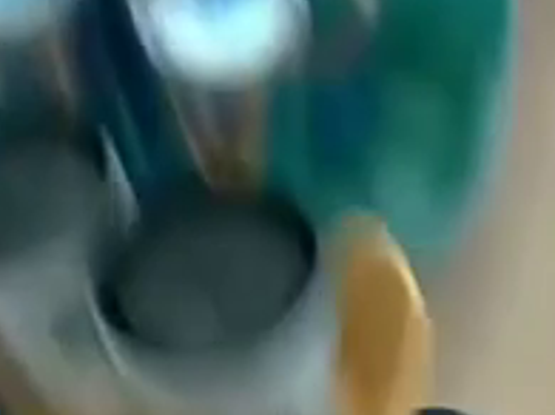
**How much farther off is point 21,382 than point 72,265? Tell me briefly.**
Around 7.9 cm, I think.

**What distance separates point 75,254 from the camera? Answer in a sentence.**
It's roughly 22.9 cm from the lens.

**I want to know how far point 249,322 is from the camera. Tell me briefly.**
Depth: 21.3 cm.

